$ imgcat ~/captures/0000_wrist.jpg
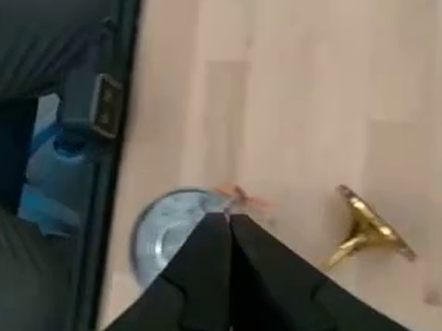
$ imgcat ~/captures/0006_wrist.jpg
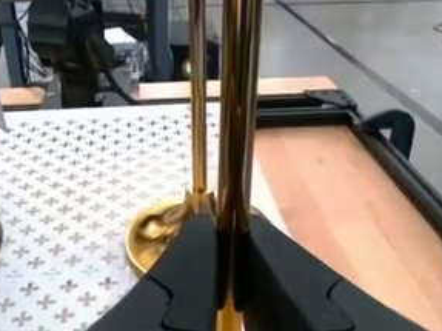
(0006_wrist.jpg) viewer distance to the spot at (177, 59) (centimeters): 219.2
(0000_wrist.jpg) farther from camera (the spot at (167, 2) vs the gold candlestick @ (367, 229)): spot at (167, 2)
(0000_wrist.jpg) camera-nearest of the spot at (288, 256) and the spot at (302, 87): spot at (288, 256)
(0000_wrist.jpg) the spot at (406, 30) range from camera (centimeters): 39.5
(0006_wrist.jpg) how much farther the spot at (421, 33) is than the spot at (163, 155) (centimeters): 393.2
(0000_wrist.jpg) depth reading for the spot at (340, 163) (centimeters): 38.7
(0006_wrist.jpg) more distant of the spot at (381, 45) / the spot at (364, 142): spot at (381, 45)
